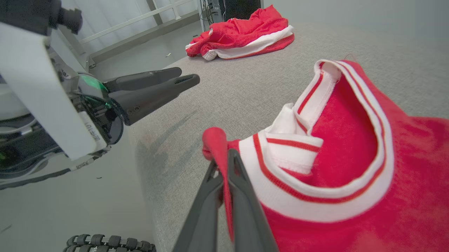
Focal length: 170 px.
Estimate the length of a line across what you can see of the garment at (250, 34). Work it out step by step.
Actual span ≈ 21.2 cm
Opposite edges: (186, 52), (287, 24)
Span in the image = √((287 − 186)² + (52 − 24)²) = 105 px
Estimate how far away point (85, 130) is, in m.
0.109
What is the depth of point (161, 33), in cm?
219.9
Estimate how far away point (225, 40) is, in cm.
30.6
